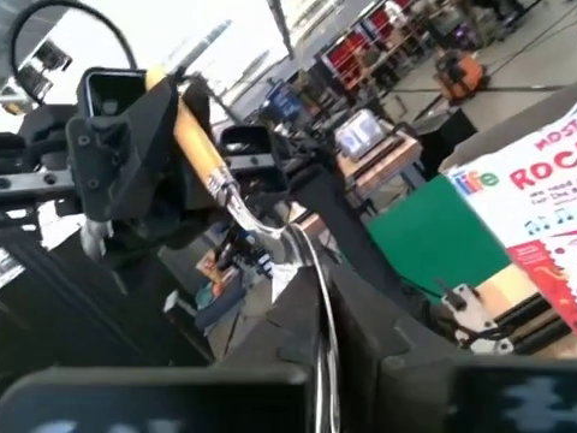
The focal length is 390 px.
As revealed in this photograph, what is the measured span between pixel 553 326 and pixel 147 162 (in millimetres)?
570

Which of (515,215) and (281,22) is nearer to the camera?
(515,215)

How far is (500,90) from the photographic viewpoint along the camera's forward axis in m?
3.70

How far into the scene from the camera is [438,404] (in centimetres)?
4.3

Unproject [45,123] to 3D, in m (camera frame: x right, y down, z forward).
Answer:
(-0.132, -0.051, 0.209)

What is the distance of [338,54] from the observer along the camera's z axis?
4.71 m

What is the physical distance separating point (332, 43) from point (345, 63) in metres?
0.27

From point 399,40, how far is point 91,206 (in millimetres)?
5270

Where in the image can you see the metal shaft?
(241,215)

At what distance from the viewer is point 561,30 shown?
3.79 meters

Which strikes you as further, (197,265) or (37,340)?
(197,265)

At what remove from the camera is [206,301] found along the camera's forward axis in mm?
3203

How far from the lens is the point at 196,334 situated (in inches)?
127.87

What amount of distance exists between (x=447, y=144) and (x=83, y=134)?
2591 millimetres

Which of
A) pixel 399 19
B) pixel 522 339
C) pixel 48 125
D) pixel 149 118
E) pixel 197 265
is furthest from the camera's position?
pixel 399 19

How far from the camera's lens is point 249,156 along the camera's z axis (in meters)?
0.25

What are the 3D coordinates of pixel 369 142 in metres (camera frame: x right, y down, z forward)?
(0.432, -0.395, 2.087)

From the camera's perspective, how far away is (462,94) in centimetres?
411.0
